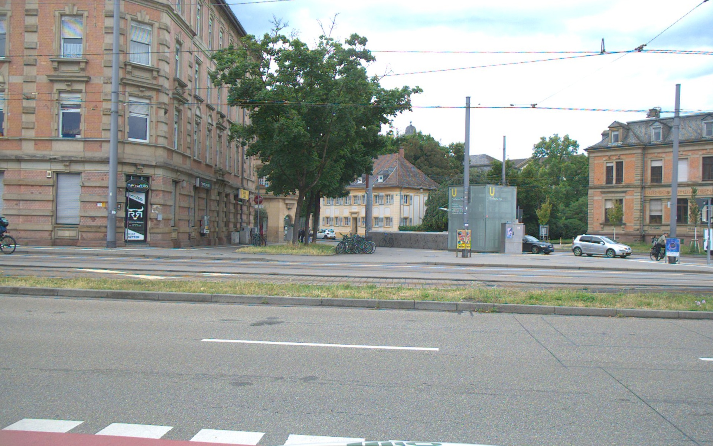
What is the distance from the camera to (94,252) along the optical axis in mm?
25820

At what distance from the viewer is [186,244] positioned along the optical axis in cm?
3354

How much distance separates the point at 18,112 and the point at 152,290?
22.2m

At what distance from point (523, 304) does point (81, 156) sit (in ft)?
81.0

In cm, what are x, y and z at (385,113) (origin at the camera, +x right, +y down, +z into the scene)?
(123, -532, 3167)

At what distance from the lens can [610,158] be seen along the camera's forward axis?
69.3m

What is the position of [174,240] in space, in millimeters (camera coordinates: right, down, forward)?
(-10121, 1069, 32257)

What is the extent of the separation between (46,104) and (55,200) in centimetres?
431

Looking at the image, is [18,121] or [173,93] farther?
[173,93]

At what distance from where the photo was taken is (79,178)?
2871 centimetres

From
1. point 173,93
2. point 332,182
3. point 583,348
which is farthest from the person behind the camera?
point 332,182

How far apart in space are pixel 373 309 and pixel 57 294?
594 cm

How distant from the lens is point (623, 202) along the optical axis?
67.9 metres

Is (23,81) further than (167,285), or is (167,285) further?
(23,81)

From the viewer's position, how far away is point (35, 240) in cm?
2843

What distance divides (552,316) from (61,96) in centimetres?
2651

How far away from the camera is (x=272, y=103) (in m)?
30.5

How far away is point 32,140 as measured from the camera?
93.3 ft

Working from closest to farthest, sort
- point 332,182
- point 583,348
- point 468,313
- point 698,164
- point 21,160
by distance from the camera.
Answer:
1. point 583,348
2. point 468,313
3. point 21,160
4. point 332,182
5. point 698,164

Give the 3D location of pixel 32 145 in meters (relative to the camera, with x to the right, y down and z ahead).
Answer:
(-15.67, -3.35, 28.45)

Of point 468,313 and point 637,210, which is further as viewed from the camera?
point 637,210

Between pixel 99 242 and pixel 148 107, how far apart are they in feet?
22.0

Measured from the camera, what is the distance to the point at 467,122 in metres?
29.1
